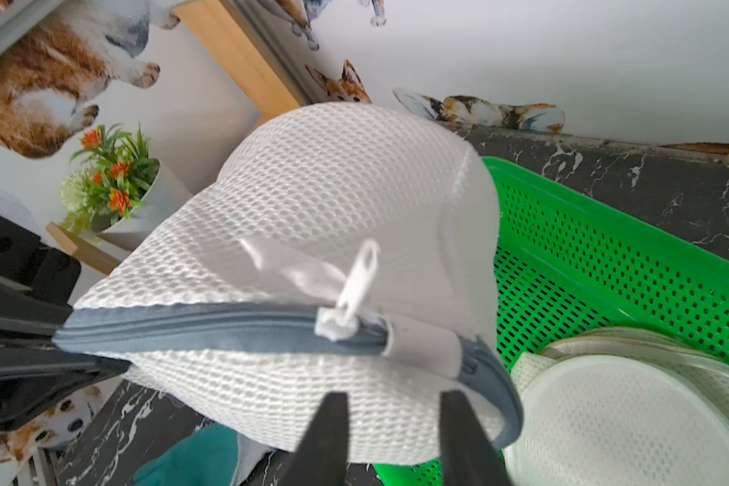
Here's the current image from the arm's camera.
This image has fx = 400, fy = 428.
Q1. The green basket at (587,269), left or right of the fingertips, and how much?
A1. Right by 0.183 m

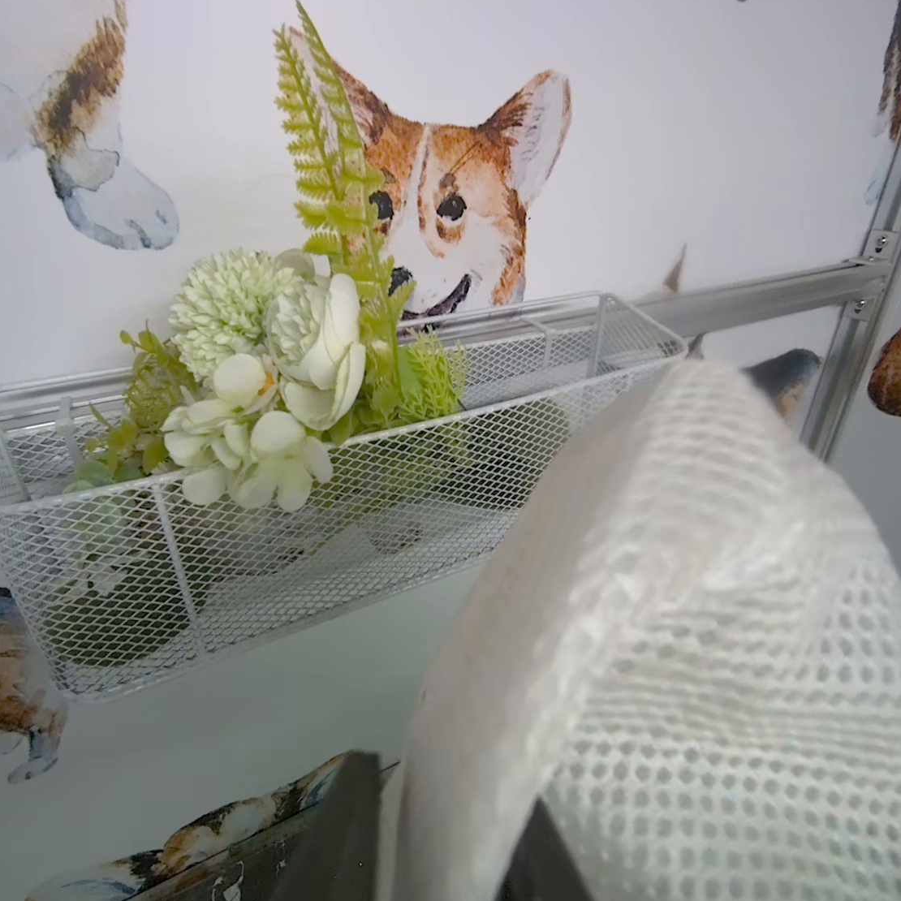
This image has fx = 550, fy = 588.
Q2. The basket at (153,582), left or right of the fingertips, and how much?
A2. Left by 0.124 m

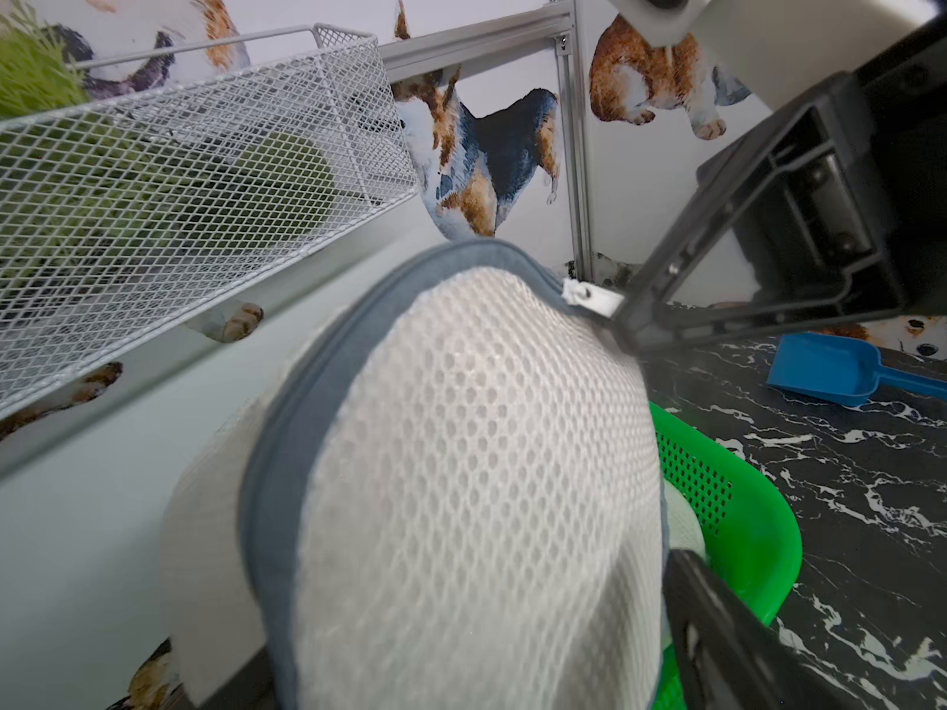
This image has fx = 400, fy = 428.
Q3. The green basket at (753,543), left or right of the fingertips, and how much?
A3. Right by 0.195 m

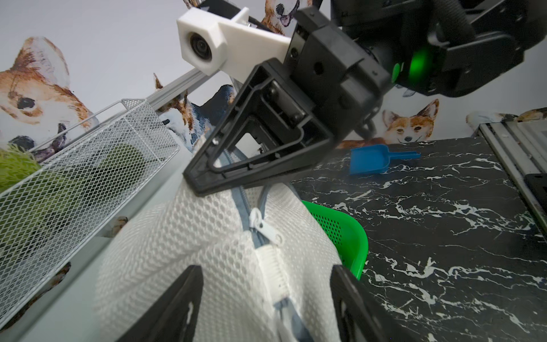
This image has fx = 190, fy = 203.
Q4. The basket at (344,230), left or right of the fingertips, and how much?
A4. Right by 0.168 m

